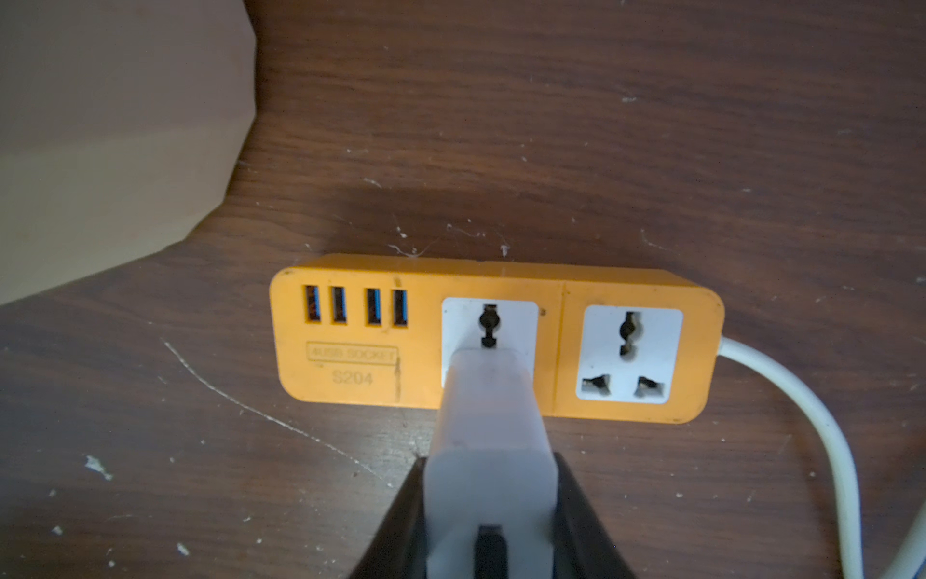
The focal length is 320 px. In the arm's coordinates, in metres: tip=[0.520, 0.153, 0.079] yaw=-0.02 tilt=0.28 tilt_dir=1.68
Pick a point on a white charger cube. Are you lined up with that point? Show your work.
White charger cube: pixel (488, 426)
Spot straight below the gripper: (480, 476)
Gap right in the picture ≈ 0.002 m
Gap up in the picture ≈ 0.026 m
Picture right, in the arm's axes = (cos(yaw), sin(yaw)) = (cos(-0.02), sin(-0.02)) = (1.000, -0.020)
Picture up, in the arm's axes = (-sin(yaw), cos(yaw)) = (0.020, 1.000)
Move = gap right · picture right + gap up · picture up = 0.002 · (1.000, -0.020) + 0.026 · (0.020, 1.000) = (0.003, 0.026) m
New position = tip + move = (0.520, 0.153) + (0.003, 0.026) = (0.523, 0.179) m
Length of the move = √(0.003² + 0.026²) = 0.026 m
Lined up (within 0.02 m)? 0.026 ≥ 0.02, so no
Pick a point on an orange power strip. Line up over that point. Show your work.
Orange power strip: pixel (360, 370)
Spot straight below the gripper: (480, 476)
Gap right in the picture ≈ -0.045 m
Gap up in the picture ≈ 0.018 m
Picture right, in the arm's axes = (cos(yaw), sin(yaw)) = (cos(-0.02), sin(-0.02)) = (1.000, -0.020)
Picture up, in the arm's axes = (-sin(yaw), cos(yaw)) = (0.020, 1.000)
Move = gap right · picture right + gap up · picture up = -0.045 · (1.000, -0.020) + 0.018 · (0.020, 1.000) = (-0.045, 0.019) m
New position = tip + move = (0.520, 0.153) + (-0.045, 0.019) = (0.475, 0.172) m
Length of the move = √((-0.045)² + 0.019²) = 0.049 m
Lined up to begin with (within 0.02 m)? 0.049 ≥ 0.02, so no
